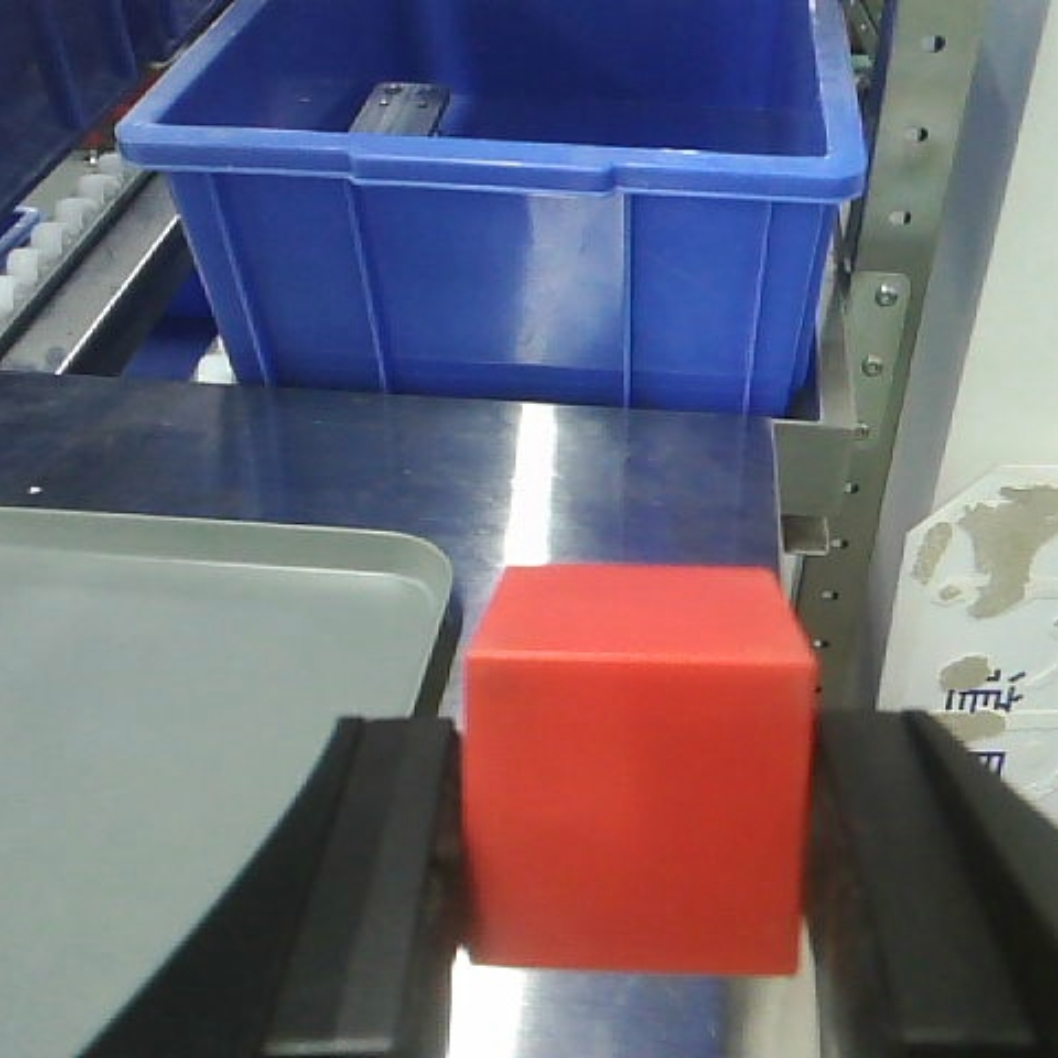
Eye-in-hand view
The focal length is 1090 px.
Input: To slide the grey tray at [142, 677] away from the centre of the photo, which side of it should I push, left or right?
Output: right
Input: If this photo were rotated 90 degrees counterclockwise, would the grey tray at [142, 677] end up nearer the top or bottom?
Output: bottom
